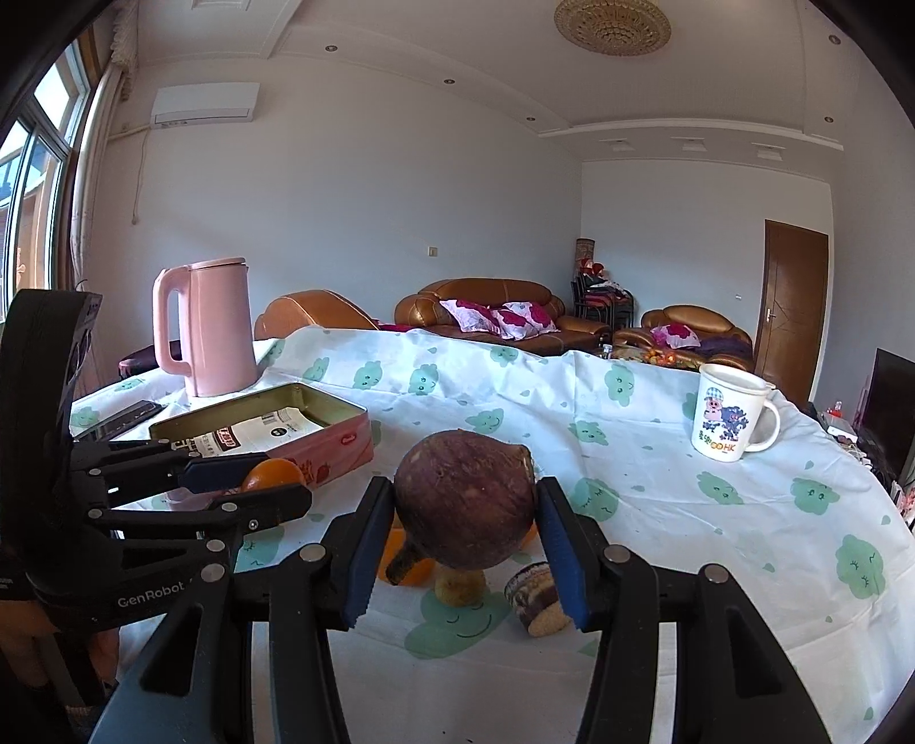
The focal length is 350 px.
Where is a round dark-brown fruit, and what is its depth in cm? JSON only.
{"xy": [466, 510], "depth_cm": 9.9}
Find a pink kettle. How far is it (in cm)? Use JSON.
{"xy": [214, 327], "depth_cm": 43.9}
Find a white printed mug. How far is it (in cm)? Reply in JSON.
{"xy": [729, 421], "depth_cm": 30.9}
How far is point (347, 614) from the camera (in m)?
0.061
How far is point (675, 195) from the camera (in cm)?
327.6
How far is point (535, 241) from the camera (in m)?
3.843
